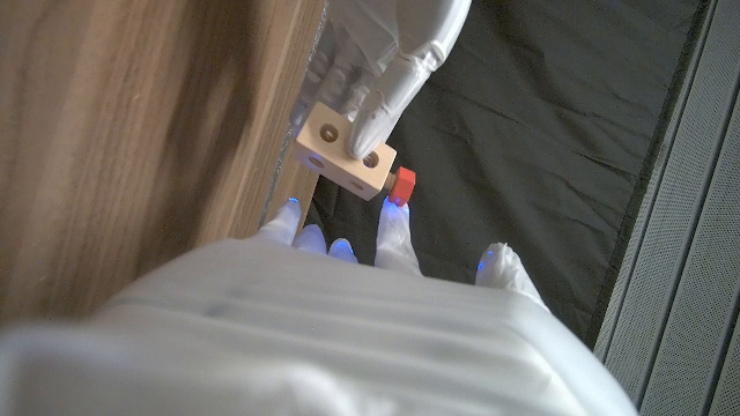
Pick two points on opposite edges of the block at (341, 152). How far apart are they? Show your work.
True span ~ 5.1 cm
Edges: (302, 127), (386, 181)
Apparent span = sqrt((386 - 302)**2 + (181 - 127)**2) = 100 px
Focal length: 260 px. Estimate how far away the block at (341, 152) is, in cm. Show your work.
Depth = focal length * true span / apparent span = 260 * 5.1 / 100 = 13.3 cm
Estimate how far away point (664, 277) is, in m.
1.166
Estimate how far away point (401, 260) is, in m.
0.114
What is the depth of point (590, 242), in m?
0.679
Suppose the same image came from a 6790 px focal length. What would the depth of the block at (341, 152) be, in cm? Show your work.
Depth = focal length * true span / apparent span = 6790 * 5.1 / 100 = 346.3 cm
